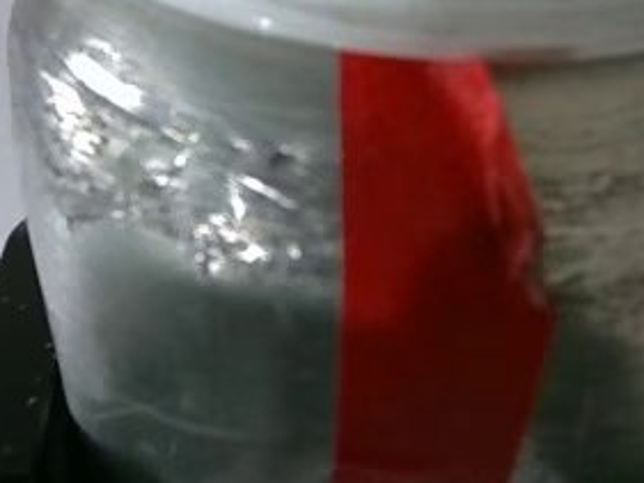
Q: What's the camera's distance to the surface at column 395, row 67? [centimeters]
A: approx. 5.0 cm
Q: Report the depth value at the surface at column 269, row 46. [centimeters]
A: approx. 5.0 cm
Q: I want to know how far the surface at column 40, row 333 is from the camera. [centimeters]
A: approx. 6.7 cm
Q: How far apart are the surface at column 156, row 129 and the surface at column 195, row 257 in real space, point to point? [centimeters]
A: approx. 0.8 cm
